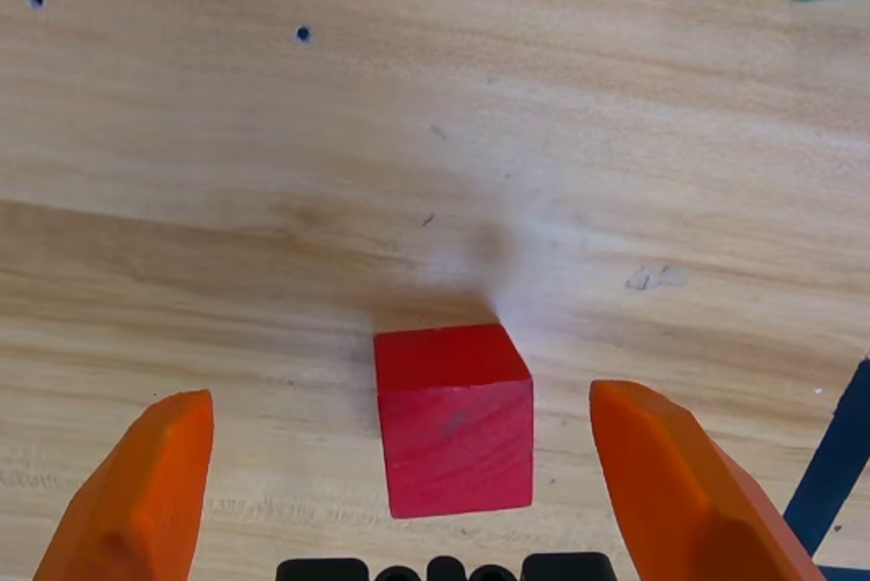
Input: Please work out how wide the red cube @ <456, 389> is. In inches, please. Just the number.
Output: 1.5
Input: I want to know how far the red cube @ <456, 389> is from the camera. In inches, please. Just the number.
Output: 6.3
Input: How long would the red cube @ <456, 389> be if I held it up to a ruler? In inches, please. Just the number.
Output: 2.2
